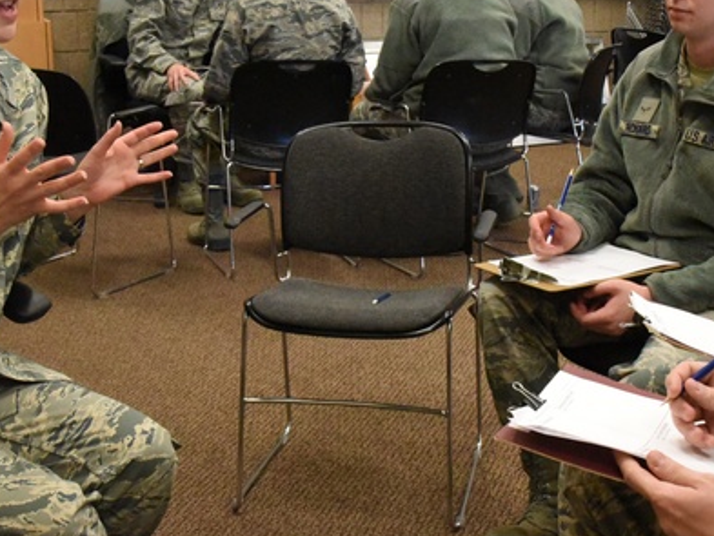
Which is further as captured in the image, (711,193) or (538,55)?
(538,55)

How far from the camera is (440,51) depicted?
15.4 ft

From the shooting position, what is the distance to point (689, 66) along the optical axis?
2.45m

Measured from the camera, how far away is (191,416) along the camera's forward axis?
11.0 feet

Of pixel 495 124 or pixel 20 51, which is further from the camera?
pixel 20 51

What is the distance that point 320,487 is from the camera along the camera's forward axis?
292 cm

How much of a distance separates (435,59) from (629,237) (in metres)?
2.30

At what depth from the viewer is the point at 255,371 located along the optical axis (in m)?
3.70

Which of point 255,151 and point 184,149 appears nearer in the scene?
point 255,151

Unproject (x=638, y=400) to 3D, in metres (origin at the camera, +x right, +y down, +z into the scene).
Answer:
(0.38, 0.18, 1.64)

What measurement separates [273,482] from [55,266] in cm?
219

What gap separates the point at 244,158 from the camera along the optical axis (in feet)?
14.4

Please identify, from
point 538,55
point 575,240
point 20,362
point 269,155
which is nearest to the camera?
point 20,362

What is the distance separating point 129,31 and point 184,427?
255cm

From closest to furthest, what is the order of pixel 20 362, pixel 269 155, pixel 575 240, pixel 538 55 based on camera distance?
pixel 20 362, pixel 575 240, pixel 269 155, pixel 538 55

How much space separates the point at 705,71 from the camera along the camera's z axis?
242cm

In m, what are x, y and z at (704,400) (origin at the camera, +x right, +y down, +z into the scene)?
(0.43, 0.16, 1.49)

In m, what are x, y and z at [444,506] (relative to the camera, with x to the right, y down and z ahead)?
(0.20, 0.55, 2.82)

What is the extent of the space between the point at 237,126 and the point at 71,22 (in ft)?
6.92

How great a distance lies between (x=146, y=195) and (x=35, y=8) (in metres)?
0.98

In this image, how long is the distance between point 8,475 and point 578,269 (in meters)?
1.14

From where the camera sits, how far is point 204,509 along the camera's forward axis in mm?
2808

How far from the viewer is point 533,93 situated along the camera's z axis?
486 centimetres
